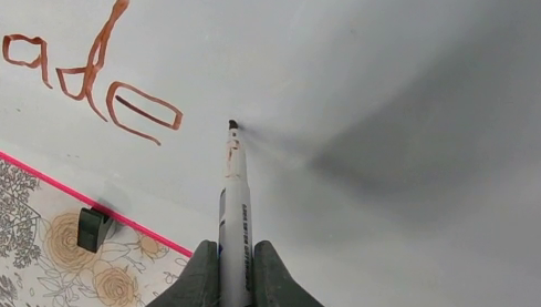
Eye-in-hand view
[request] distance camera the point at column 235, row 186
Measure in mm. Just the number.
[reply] 154
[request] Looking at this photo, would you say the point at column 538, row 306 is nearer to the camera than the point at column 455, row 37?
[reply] No.
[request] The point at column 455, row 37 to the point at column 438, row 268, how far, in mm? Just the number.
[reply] 108
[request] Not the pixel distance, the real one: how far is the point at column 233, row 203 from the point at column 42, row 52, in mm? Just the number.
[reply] 124
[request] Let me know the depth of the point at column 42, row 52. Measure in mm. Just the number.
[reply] 209
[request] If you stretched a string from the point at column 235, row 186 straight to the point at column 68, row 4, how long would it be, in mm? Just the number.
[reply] 100
